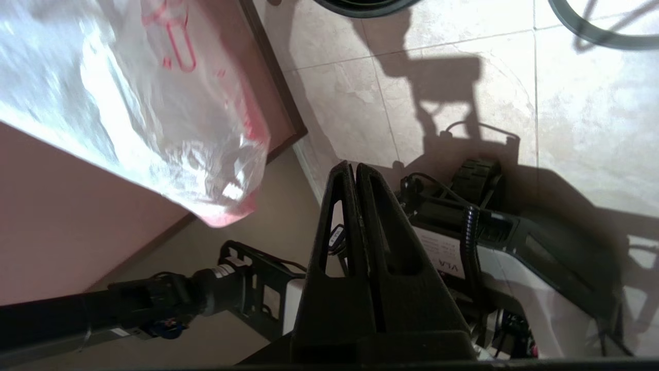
Does the point at (555, 308) sit beyond the 30 in mark from the camera? True or false?
false

Tell me how far into the scene the point at (512, 210) sits, measured from the camera. Reply in plain English.
The point at (512, 210) sits about 27.3 in away.

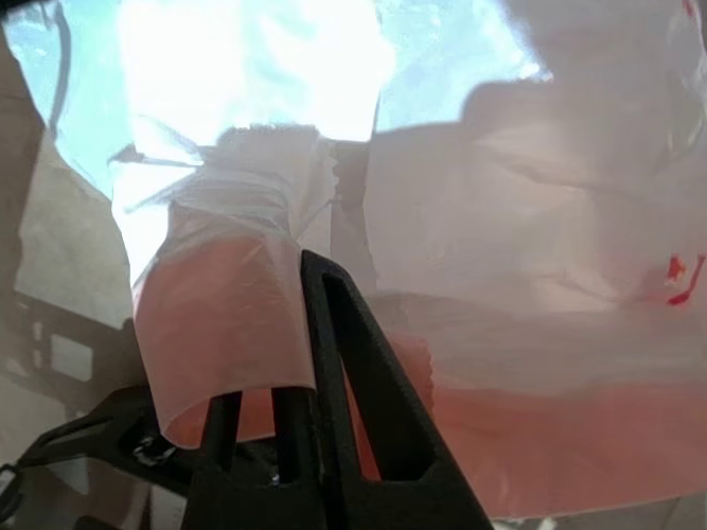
Does the point at (27, 327) sit beyond the 50 in mark from the camera? True or false?
false

Tell me how far into the scene the point at (664, 524) sits, measured from the camera. Reply in plain English.
The point at (664, 524) sits about 28.5 in away.

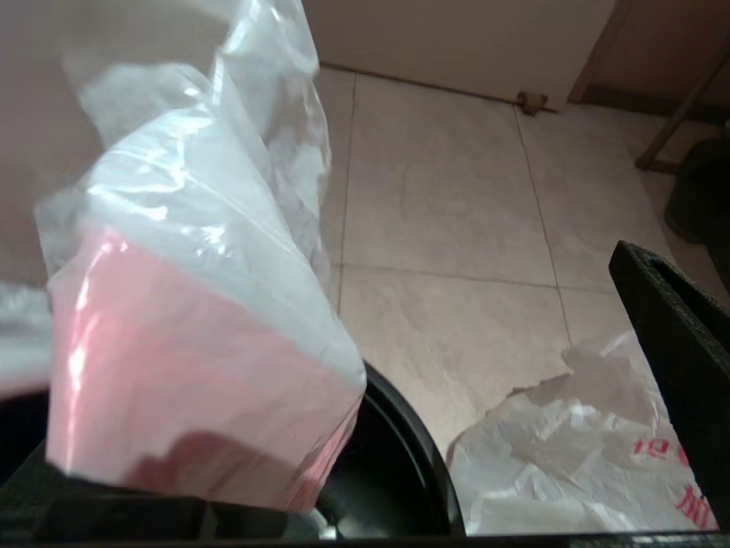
Does the point at (722, 216) sit beyond the 40 in mark from the camera? True or false?
false

Tell me how far into the scene the point at (395, 273) sits, measured from the camera. Reply in plain English.
The point at (395, 273) sits about 24.6 in away.

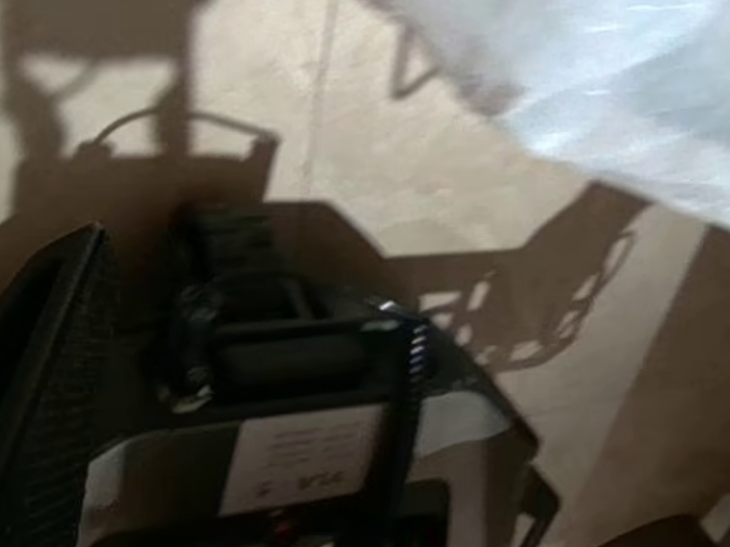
Does the point at (364, 205) sit beyond the 55 in mark from the camera? True or false?
false

Tell me how far into the scene the point at (491, 218) sits, measured from the camera. Reply in plain English.
The point at (491, 218) sits about 35.5 in away.

